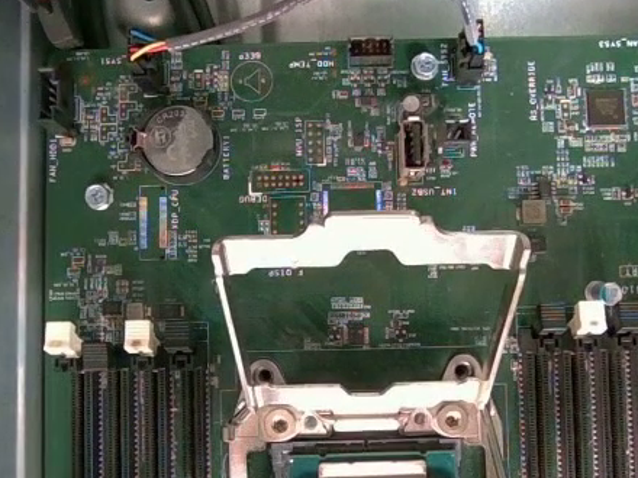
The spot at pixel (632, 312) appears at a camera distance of fourteen centimetres.
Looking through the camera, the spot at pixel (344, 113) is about seventeen centimetres away.
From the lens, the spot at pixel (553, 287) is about sixteen centimetres away.
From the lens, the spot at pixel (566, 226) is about sixteen centimetres away.
